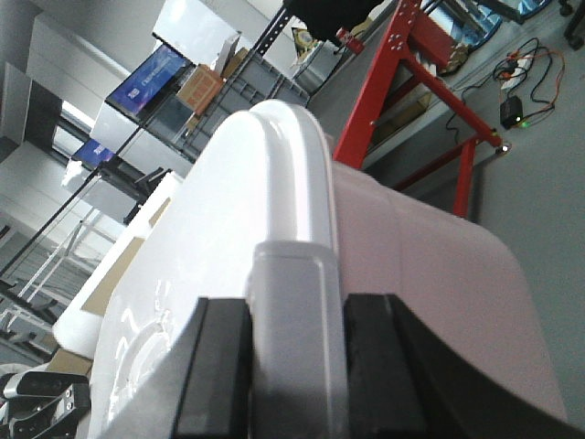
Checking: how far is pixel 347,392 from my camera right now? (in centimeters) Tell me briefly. The distance between the lens and pixel 347,392 is 8.5 cm.
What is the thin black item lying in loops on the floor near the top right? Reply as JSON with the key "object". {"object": "cable"}
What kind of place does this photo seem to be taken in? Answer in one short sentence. It looks like an indoor workshop or lab with a grey floor and metal racks.
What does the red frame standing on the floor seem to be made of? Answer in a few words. Painted metal
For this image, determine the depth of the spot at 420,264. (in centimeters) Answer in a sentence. From where the picture was taken, the spot at 420,264 is about 13.1 cm away.
